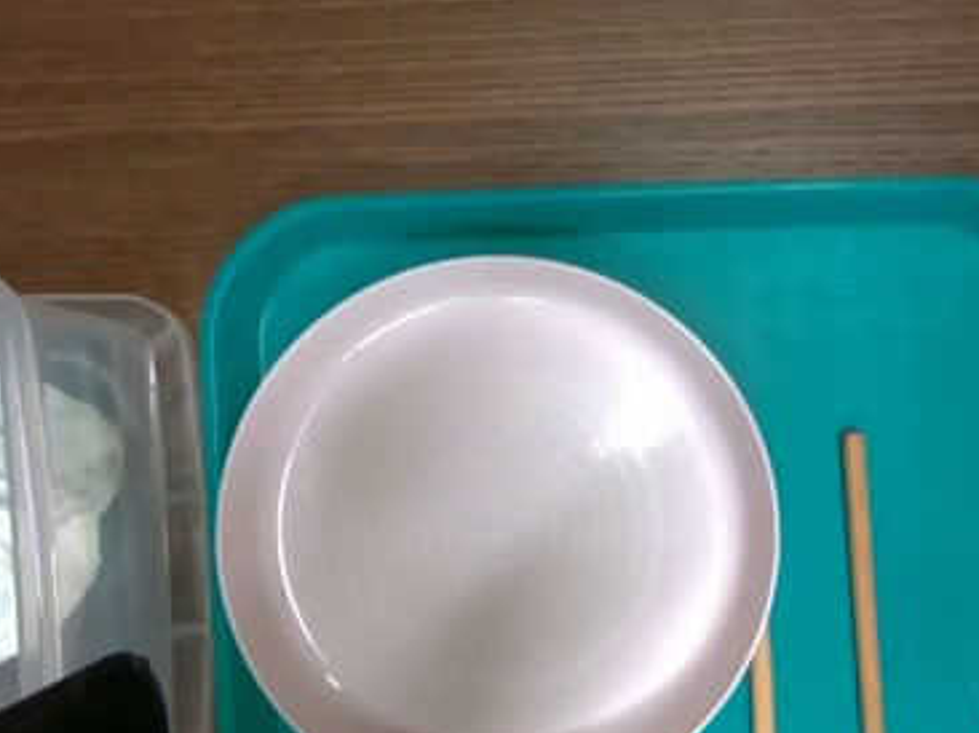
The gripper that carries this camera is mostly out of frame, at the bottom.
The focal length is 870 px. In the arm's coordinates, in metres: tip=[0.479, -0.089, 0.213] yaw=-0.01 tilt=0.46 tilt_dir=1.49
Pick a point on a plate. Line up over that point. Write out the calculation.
Plate: pixel (498, 522)
Going straight down, the gripper lands at: (554, 491)
Error right in the image ~ -0.019 m
Error up in the image ~ -0.011 m
Image right, in the arm's axes = (cos(yaw), sin(yaw)) = (cos(-0.01), sin(-0.01)) = (1.000, -0.010)
Image up, in the arm's axes = (-sin(yaw), cos(yaw)) = (0.010, 1.000)
Move = error right * image right + error up * image up = -0.019 * (1.000, -0.010) + (-0.011) * (0.010, 1.000) = (-0.019, -0.011) m
Goal = tip + move = (0.479, -0.089) + (-0.019, -0.011) = (0.460, -0.100) m
Distance to move = sqrt((-0.019)**2 + (-0.011)**2) = 0.022 m
Lined up before moving (within 0.02 m)? 0.022 >= 0.02, so no
